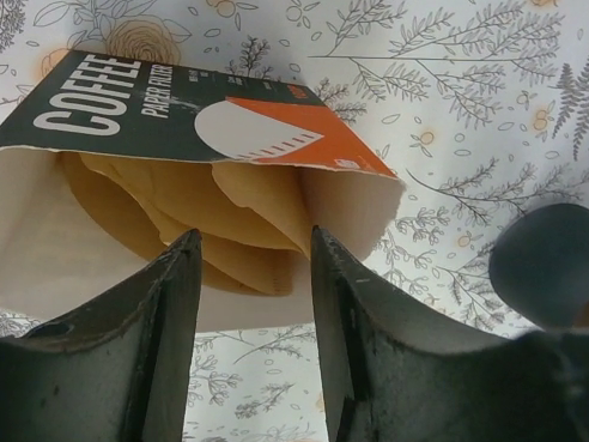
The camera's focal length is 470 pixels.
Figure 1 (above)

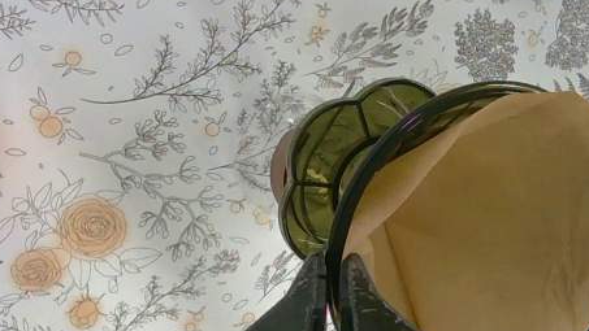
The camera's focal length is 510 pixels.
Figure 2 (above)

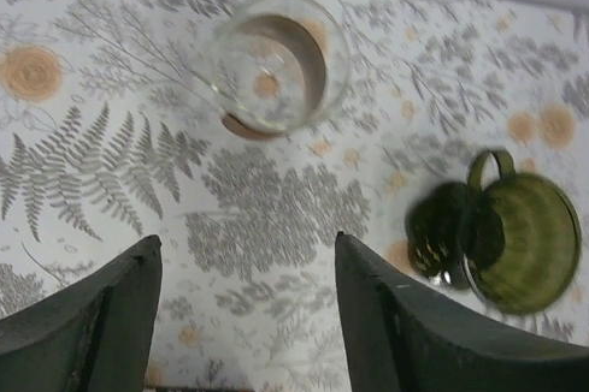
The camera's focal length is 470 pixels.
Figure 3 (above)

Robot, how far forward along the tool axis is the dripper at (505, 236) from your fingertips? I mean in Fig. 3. Approx. 0.14 meters.
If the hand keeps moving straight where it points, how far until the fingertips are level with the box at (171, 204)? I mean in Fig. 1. Around 0.03 meters forward.
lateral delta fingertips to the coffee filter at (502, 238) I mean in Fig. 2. Roughly 0.06 meters right for the coffee filter at (502, 238).
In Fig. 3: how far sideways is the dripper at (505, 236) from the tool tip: Approximately 0.21 meters right.
